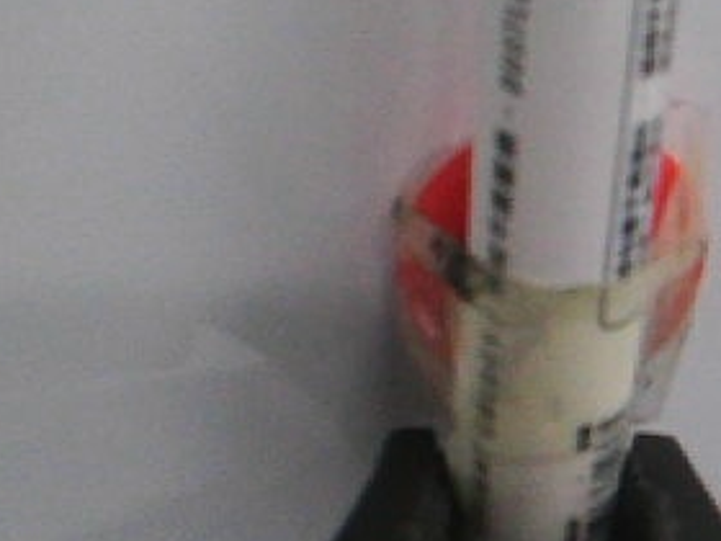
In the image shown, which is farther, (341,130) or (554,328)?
(341,130)

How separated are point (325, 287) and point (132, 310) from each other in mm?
20

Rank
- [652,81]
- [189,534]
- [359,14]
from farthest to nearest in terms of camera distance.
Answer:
[189,534] → [359,14] → [652,81]

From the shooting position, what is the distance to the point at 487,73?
3.74 inches

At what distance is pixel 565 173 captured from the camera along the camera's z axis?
0.311 feet

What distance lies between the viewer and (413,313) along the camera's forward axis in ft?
0.39

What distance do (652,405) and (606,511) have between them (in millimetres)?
42

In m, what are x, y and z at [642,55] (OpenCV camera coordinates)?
(0.021, -0.016, 0.091)

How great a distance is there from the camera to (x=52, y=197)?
13.0 cm

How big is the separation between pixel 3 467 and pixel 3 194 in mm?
31

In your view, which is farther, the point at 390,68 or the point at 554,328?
the point at 390,68

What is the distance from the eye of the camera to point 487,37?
3.68 inches

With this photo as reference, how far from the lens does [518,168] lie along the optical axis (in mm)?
96

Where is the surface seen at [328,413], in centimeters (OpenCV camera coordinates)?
(-0.3, 1.6, 14.4)

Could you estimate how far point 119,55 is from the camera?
0.12m

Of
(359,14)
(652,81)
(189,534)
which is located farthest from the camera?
(189,534)

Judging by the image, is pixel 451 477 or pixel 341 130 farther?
pixel 341 130

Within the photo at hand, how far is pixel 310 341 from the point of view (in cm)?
14.0

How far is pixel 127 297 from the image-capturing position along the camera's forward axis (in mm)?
136

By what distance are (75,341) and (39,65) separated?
3.0cm

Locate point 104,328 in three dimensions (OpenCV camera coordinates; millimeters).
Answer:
(-26, 6, 137)

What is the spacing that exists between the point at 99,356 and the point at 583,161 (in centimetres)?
6.4
